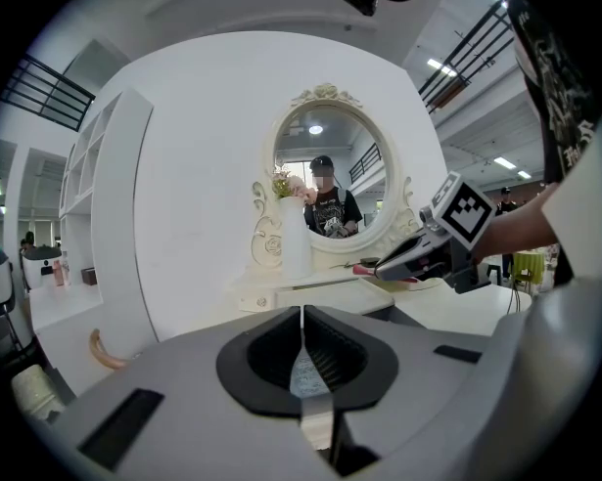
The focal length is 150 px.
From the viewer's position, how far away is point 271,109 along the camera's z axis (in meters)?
0.47

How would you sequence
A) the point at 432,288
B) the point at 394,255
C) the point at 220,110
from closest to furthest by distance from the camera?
the point at 394,255 < the point at 432,288 < the point at 220,110

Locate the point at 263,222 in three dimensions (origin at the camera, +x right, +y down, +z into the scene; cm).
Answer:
(-13.0, -6.3, 50.4)

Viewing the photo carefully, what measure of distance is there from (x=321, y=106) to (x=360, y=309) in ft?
2.43

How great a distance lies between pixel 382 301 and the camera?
0.857 feet

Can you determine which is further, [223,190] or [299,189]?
[223,190]

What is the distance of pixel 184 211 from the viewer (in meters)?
0.53

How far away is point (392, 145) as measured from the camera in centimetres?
47.9

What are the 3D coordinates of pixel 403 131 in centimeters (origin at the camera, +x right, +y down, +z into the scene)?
(47.6, -50.6, 50.2)

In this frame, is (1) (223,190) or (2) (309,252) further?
(1) (223,190)

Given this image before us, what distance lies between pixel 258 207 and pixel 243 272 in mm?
244

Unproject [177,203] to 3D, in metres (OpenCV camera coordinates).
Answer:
(-0.540, -0.159, 0.525)

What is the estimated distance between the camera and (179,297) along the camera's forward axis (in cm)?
55.8

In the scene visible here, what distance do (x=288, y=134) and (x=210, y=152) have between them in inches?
12.99

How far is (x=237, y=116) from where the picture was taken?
19.03 inches

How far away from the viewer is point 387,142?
47.8 cm

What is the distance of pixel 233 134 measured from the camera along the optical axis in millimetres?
490

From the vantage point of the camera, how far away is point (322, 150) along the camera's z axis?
0.54 m

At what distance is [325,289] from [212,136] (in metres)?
0.73

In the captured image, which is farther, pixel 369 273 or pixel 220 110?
pixel 220 110

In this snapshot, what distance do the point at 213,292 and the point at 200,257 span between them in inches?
6.15

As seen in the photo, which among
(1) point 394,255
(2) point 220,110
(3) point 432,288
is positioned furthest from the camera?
(2) point 220,110

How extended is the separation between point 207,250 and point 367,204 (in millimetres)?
666
